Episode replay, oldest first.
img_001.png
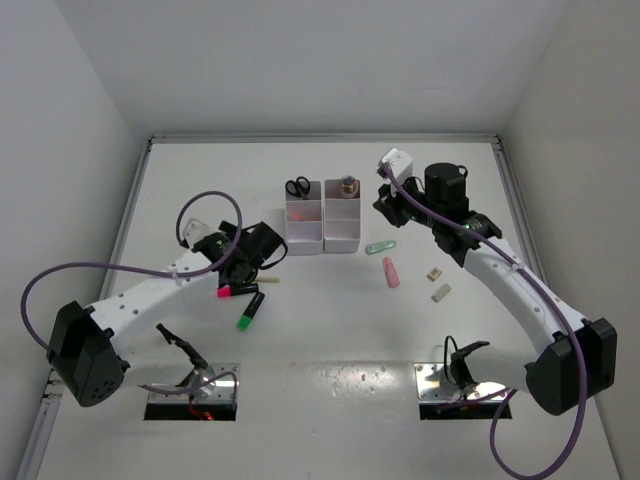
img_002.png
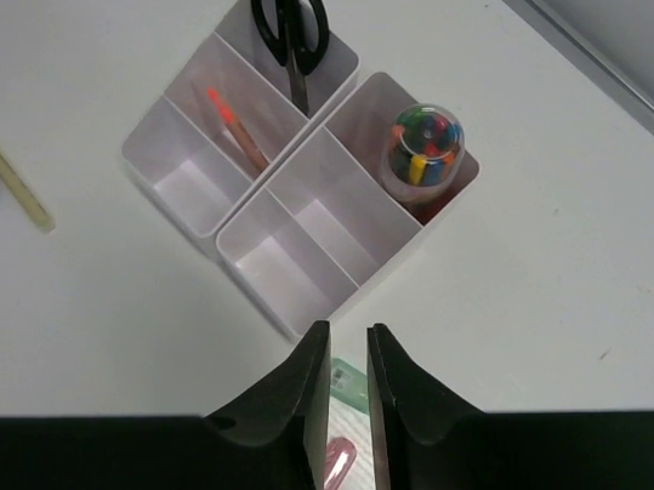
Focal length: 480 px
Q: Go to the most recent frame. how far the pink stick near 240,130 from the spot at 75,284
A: ~177 millimeters
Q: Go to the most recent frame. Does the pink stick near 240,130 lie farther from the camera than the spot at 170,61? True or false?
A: false
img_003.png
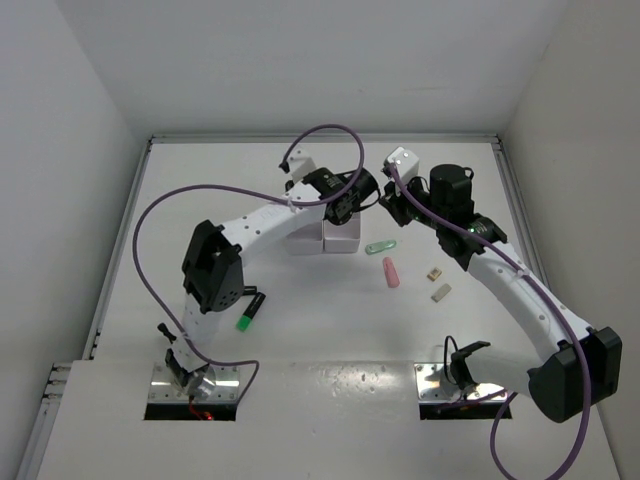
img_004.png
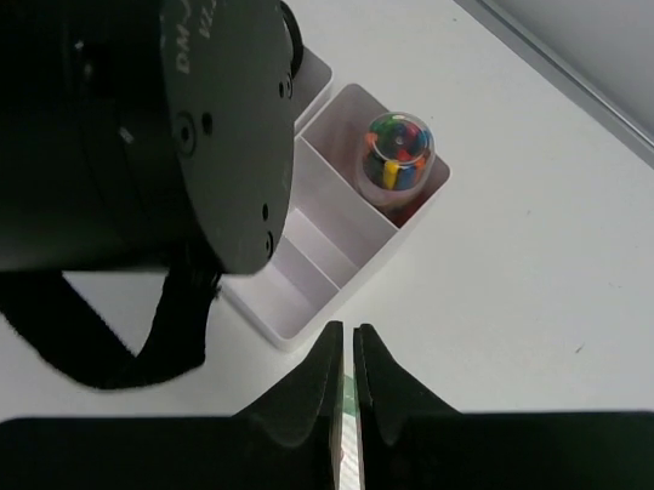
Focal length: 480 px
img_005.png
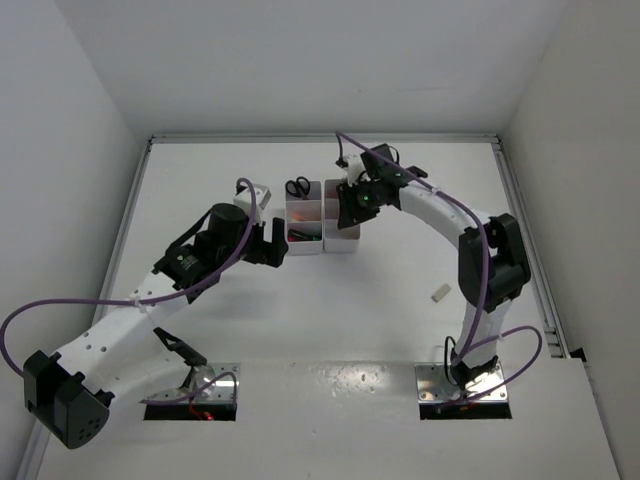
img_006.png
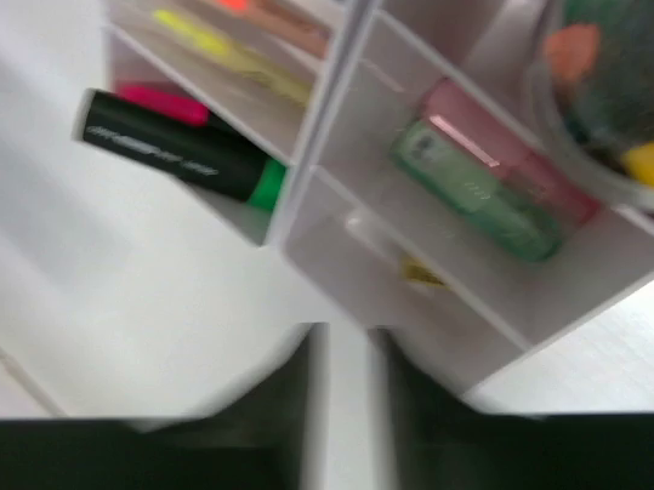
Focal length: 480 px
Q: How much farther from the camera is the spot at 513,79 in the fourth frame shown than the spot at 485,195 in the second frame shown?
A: 72 millimeters
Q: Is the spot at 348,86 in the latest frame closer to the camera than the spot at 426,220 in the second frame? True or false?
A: true
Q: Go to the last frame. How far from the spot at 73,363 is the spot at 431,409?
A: ~378 millimeters
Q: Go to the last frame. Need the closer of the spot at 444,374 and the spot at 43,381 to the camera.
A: the spot at 444,374
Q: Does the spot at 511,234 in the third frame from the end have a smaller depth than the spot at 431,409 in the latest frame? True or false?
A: false
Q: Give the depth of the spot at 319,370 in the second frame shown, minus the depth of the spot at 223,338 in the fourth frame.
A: -282 millimeters
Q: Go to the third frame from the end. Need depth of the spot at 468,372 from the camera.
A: ~392 millimeters
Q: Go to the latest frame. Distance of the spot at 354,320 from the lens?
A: ~191 millimeters
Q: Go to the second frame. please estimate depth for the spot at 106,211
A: ~402 millimeters
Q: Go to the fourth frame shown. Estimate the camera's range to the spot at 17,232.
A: ~67 millimeters
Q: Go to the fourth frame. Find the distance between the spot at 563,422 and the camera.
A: ~32 millimeters
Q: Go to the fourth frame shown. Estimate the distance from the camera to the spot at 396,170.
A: ~276 millimeters
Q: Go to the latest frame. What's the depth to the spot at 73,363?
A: ~381 millimeters
